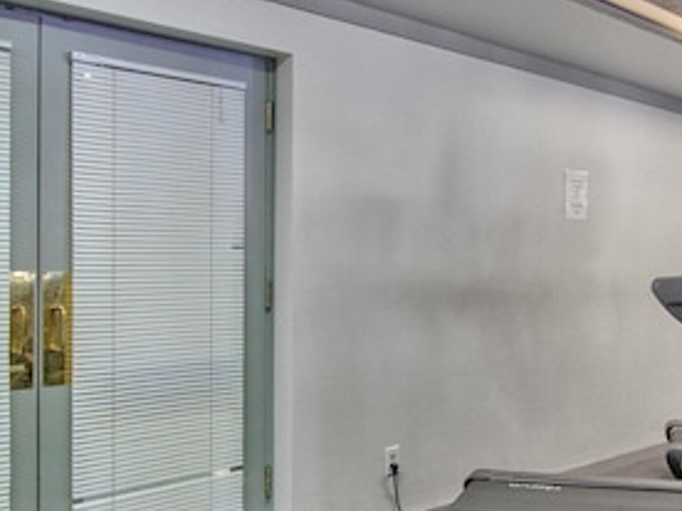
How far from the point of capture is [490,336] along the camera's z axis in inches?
143

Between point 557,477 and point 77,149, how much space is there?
7.18ft

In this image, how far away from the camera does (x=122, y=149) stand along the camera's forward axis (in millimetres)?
2879

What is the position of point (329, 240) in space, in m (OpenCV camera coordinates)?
(-0.02, -0.06, 3.15)

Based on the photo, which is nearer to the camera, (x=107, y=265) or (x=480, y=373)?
(x=107, y=265)

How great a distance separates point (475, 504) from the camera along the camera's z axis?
2.82 metres

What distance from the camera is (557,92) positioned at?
395 cm

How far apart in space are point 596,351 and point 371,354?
1.63 metres

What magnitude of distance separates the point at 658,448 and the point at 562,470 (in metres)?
0.94

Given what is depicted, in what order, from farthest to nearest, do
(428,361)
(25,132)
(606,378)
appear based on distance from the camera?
(606,378) > (428,361) > (25,132)

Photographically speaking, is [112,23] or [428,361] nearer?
[112,23]

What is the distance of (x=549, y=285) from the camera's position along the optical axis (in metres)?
3.90

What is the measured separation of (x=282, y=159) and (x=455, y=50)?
3.45 ft

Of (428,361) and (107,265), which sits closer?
(107,265)

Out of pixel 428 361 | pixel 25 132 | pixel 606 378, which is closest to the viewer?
pixel 25 132

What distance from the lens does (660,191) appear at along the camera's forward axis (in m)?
4.49

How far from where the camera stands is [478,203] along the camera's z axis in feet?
11.9

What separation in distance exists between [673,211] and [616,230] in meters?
0.62

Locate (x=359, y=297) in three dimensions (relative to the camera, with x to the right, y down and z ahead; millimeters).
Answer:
(98, 181, 3216)

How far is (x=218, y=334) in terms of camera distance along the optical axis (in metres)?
3.08

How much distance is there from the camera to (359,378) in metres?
3.20

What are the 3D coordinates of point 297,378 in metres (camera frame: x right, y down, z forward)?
(-0.15, 0.50, 3.06)

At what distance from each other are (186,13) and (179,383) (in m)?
1.36
